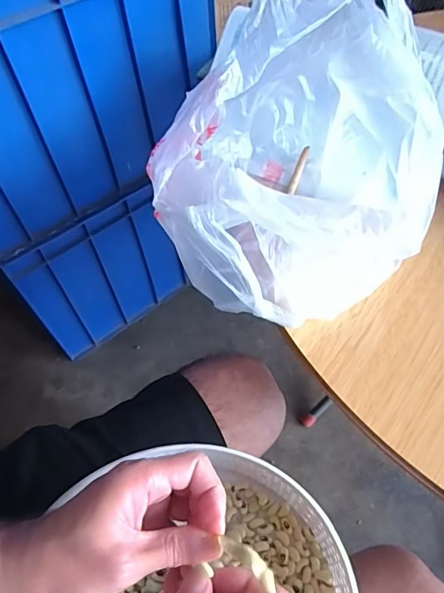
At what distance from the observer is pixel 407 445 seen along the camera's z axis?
1.027ft

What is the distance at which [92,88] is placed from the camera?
2.350ft

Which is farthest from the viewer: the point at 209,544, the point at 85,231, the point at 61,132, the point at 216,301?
the point at 85,231

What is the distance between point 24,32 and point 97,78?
119 millimetres

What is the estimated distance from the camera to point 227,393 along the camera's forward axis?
408 millimetres

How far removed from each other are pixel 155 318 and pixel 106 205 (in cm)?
32.0

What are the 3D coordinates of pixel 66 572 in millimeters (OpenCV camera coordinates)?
(-83, 150, 226)

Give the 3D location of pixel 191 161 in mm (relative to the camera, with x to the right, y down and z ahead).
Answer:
(-23, -106, 404)

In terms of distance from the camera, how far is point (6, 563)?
235 mm

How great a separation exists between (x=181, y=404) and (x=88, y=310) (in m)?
0.578

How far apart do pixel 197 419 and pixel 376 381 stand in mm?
164

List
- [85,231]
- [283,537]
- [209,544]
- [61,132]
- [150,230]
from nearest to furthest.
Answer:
[209,544]
[283,537]
[61,132]
[85,231]
[150,230]

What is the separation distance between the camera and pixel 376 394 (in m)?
0.341

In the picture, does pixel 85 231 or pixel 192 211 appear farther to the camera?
pixel 85 231

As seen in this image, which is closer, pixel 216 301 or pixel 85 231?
pixel 216 301

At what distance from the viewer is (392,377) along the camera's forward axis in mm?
351

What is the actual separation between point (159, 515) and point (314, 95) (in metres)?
0.436

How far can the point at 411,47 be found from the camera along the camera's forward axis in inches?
14.31

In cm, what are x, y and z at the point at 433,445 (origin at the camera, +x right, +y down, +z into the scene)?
(15.9, 11.3, 31.1)

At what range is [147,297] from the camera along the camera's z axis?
1044 mm

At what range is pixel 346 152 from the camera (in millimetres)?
532

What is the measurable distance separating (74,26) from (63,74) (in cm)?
6.2
